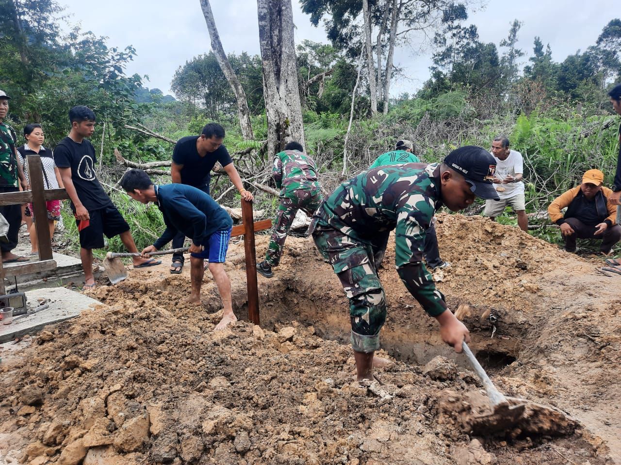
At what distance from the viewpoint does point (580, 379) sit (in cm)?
259

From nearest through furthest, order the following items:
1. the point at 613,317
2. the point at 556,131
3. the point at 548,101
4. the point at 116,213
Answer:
the point at 613,317 → the point at 116,213 → the point at 556,131 → the point at 548,101

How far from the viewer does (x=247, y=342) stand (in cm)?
307

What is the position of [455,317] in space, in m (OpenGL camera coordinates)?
(0.69, -0.41, -1.88)

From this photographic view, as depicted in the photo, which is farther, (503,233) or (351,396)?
(503,233)

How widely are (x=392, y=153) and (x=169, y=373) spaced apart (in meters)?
3.02

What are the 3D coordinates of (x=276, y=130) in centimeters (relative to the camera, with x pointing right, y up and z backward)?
(-64, 192, -738)

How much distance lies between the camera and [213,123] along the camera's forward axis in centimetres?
413

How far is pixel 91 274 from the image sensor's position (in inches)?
166

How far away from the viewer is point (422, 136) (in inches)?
358

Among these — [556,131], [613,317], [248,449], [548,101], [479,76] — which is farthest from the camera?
[479,76]

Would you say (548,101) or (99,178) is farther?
(548,101)

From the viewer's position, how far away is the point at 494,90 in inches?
595

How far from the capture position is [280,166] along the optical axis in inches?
187

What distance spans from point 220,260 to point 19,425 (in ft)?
5.61

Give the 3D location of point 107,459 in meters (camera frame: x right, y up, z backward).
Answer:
(-0.96, -1.07, -1.86)

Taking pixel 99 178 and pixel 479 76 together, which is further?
pixel 479 76

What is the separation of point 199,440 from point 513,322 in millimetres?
3030

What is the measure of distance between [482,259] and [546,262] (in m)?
0.65

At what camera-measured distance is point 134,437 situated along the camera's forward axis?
1.91 m

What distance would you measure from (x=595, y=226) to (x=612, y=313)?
2.18 metres

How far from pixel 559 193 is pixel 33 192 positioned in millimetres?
6994

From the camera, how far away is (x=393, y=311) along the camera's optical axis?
419 centimetres
